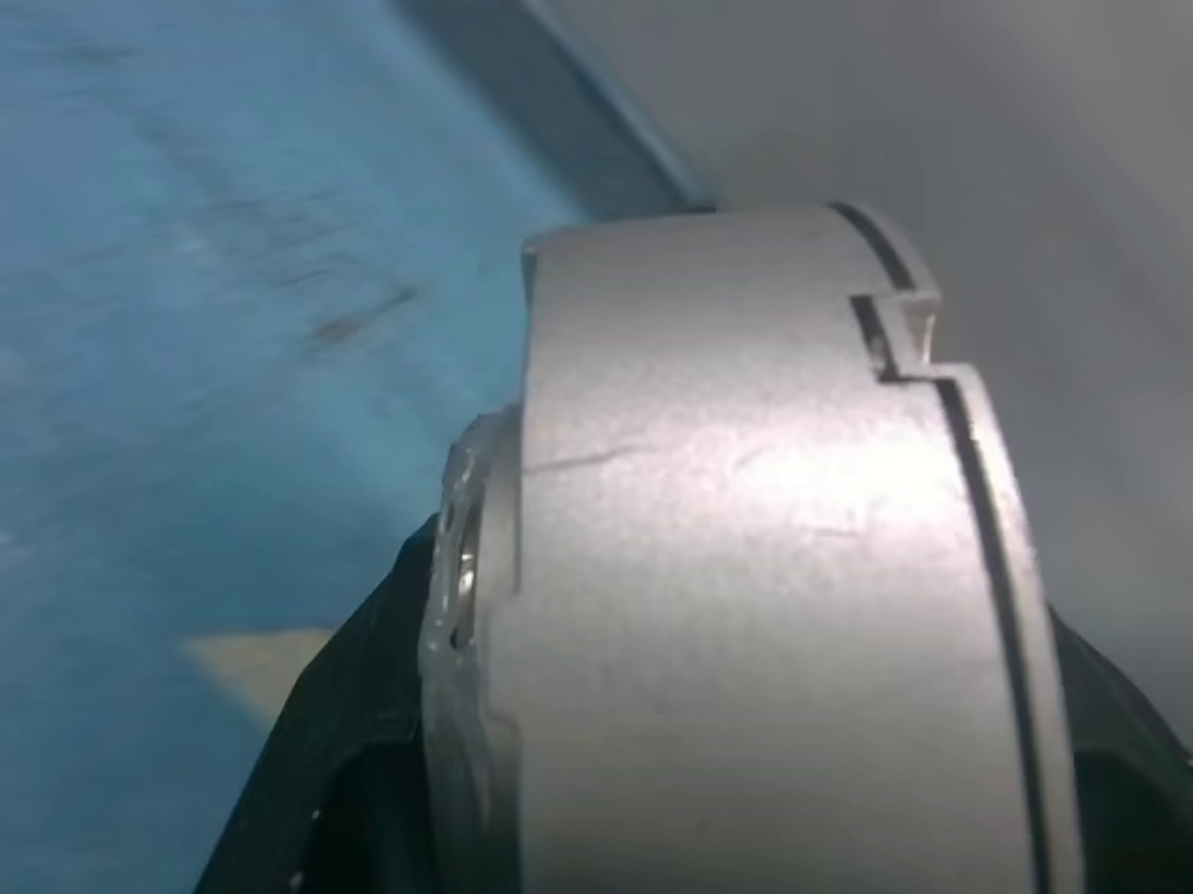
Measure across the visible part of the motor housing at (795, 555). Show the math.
Physical size ~ 5.1 cm
Opposite edges: (433, 572), (1030, 545)
Apparent size = sqrt((1030 - 433)**2 + (572 - 545)**2) = 598 px
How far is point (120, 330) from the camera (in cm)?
14.9
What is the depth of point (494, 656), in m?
0.06
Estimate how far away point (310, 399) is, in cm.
17.8
